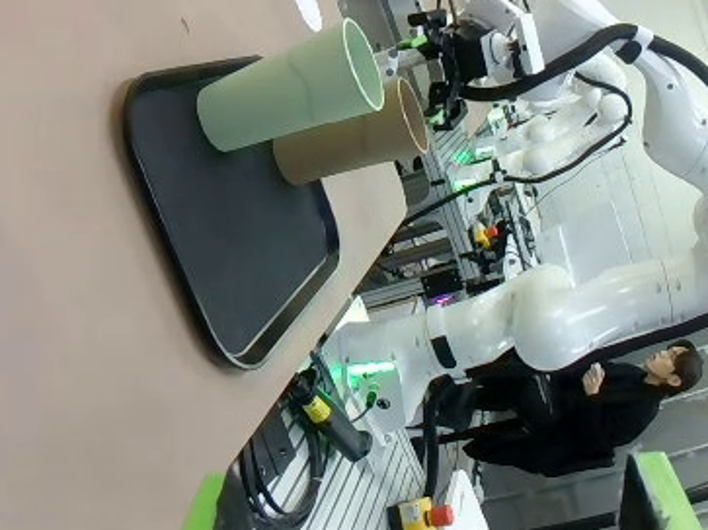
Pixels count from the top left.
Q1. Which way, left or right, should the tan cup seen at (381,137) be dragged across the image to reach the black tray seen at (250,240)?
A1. Left

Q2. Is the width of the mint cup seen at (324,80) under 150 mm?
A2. Yes

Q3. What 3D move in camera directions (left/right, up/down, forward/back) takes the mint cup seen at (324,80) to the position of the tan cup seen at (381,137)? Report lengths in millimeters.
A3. Right 42 mm, down 32 mm, forward 137 mm

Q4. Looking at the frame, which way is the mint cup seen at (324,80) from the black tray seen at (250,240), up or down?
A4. Up

